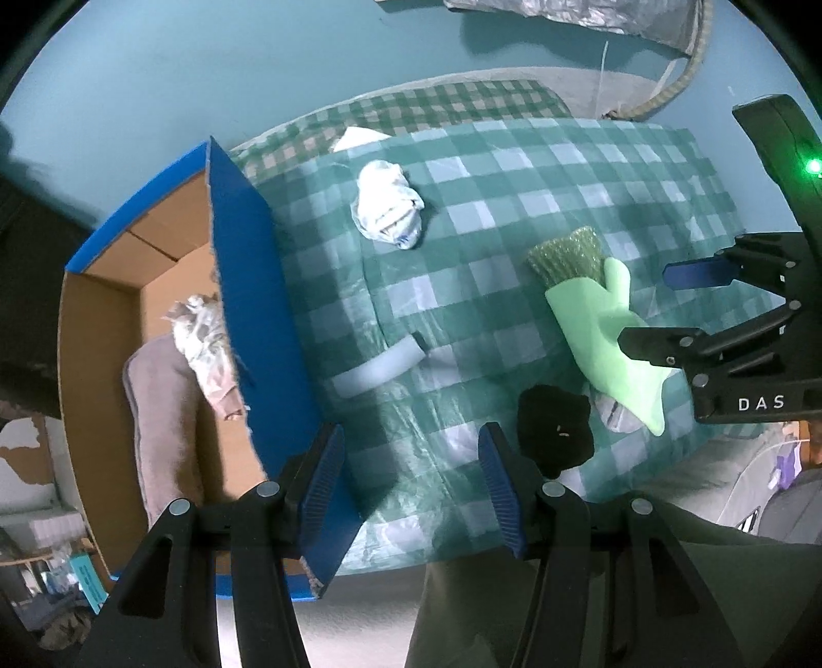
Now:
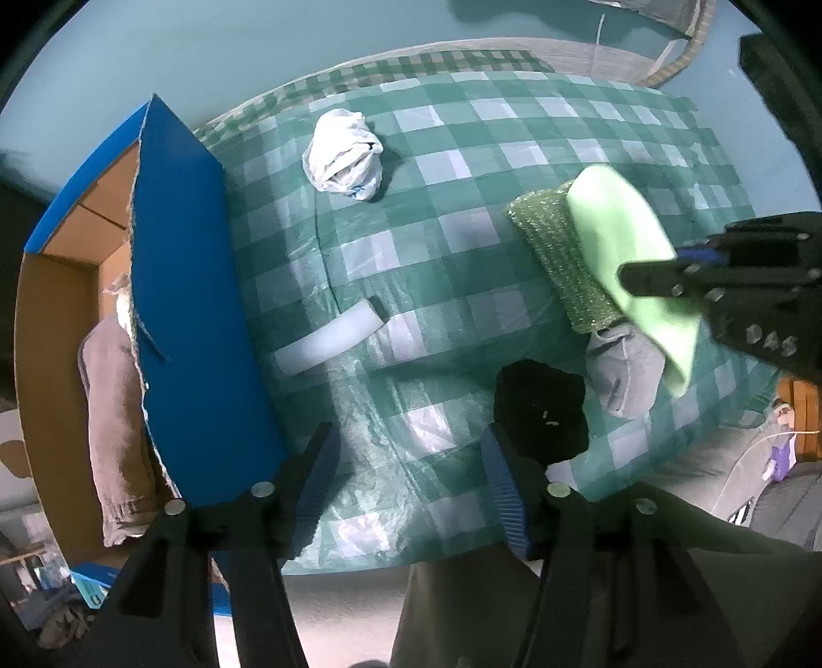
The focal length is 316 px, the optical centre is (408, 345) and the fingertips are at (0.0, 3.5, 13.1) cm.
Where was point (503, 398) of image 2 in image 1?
[524, 416]
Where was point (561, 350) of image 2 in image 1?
[571, 376]
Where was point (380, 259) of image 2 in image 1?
[420, 300]
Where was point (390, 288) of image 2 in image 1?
[430, 324]
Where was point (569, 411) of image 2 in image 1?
[578, 426]
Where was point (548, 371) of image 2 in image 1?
[559, 393]
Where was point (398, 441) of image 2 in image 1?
[438, 453]
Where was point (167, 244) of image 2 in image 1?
[243, 284]
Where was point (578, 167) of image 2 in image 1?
[586, 212]
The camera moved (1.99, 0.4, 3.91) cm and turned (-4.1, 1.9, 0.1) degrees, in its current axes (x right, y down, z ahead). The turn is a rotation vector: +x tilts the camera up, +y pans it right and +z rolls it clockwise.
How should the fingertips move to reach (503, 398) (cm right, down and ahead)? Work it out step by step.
Match in image 1: (524, 416)
Lens distortion: small
Without the rotation = (524, 416) rotated by (4.1, -1.9, -0.1) degrees = (511, 392)
Shift in x = 511 - 503 = 8 px, too small to triangulate
Estimated depth ~ 15.8 cm
Right of the camera ~ 4.9 cm
Down from the camera ~ 2.8 cm
From the fingertips = (right, down, depth) - fingertips = (4.9, 2.8, 15.8) - (0.0, 3.5, 13.1) = (4.9, -0.7, 2.7) cm
Would the fingertips close on that exact spot? no
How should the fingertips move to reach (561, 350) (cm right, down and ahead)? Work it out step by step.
Match in image 1: (571, 376)
Lens distortion: too large to triangulate
Estimated depth ~ 19.0 cm
Right of the camera ~ 10.0 cm
Down from the camera ~ 0.3 cm
From the fingertips = (right, down, depth) - fingertips = (10.0, 0.3, 19.0) - (0.0, 3.5, 13.1) = (10.0, -3.2, 5.9) cm
Would the fingertips close on that exact spot? no
